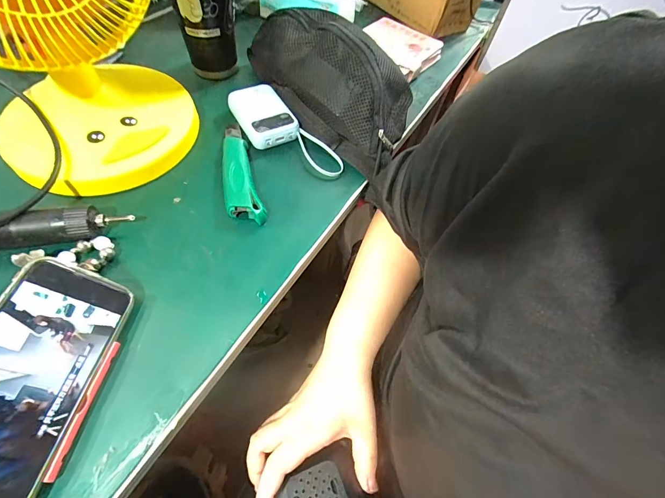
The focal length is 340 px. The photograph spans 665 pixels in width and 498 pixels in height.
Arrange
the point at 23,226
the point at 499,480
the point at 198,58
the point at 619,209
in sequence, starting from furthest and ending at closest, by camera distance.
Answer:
the point at 198,58, the point at 23,226, the point at 499,480, the point at 619,209

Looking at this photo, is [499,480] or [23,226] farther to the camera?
[23,226]

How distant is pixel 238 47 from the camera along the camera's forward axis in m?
0.530

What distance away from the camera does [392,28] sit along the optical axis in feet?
1.952

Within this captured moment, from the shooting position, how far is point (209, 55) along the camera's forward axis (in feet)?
1.550

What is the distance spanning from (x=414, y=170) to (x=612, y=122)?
0.469 feet

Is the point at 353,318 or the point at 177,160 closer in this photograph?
the point at 353,318

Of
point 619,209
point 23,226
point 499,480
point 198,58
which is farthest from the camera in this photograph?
point 198,58

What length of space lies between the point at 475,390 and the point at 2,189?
0.502m

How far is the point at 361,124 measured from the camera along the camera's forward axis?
40.0cm

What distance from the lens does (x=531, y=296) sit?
0.557 feet

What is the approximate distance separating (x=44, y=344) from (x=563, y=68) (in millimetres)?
373

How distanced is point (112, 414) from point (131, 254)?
0.148 m

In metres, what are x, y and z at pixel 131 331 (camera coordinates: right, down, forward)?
(-0.179, 0.073, 0.302)

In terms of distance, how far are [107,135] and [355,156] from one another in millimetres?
286

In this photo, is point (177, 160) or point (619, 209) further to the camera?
point (177, 160)

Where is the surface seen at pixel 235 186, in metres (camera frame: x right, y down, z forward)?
(-0.106, -0.068, 0.367)

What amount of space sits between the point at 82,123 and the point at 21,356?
262 millimetres

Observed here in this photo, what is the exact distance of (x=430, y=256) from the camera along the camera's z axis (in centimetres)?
25.4

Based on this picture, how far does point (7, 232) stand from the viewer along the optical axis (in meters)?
0.313

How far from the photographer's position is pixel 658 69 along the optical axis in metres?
0.135

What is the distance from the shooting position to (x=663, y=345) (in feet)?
0.466

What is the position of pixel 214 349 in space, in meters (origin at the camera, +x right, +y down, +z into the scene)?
(-0.105, 0.089, 0.300)
